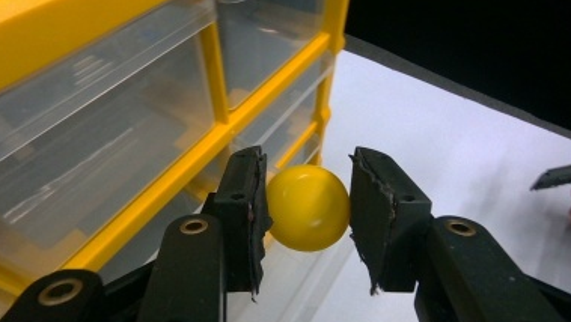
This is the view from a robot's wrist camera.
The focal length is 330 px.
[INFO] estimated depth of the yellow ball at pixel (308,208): 3.5in
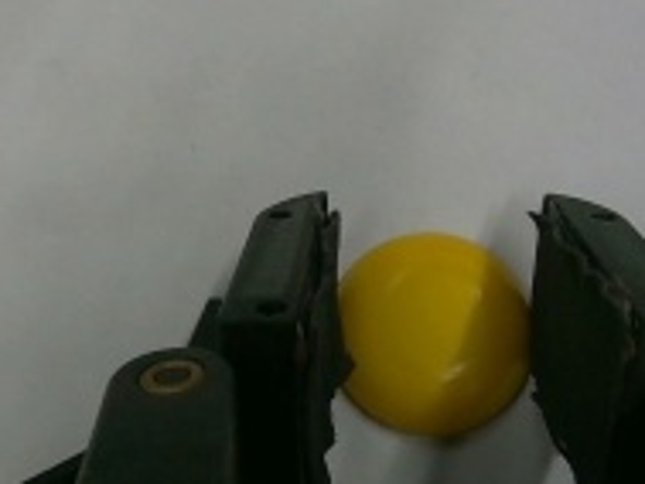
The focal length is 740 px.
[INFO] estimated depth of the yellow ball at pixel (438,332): 4.0in
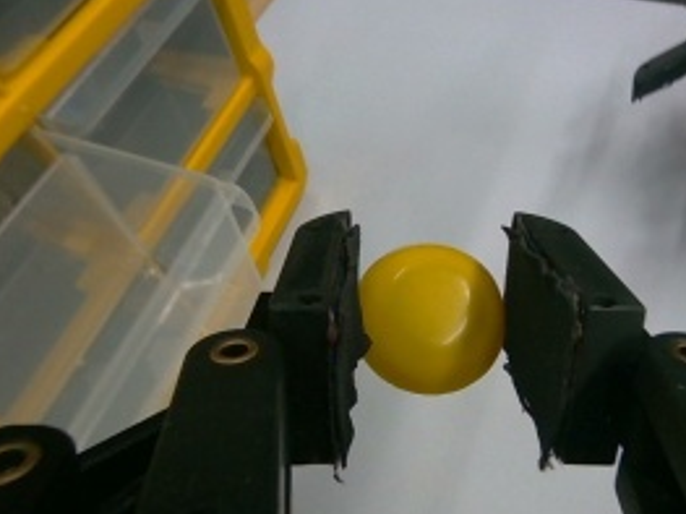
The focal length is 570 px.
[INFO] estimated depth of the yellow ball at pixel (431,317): 3.4in
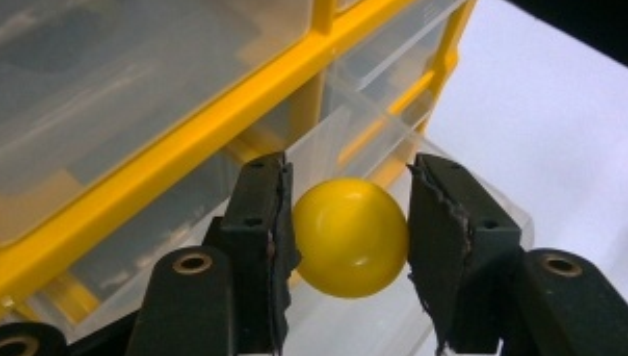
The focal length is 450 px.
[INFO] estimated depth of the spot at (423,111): 11.7in
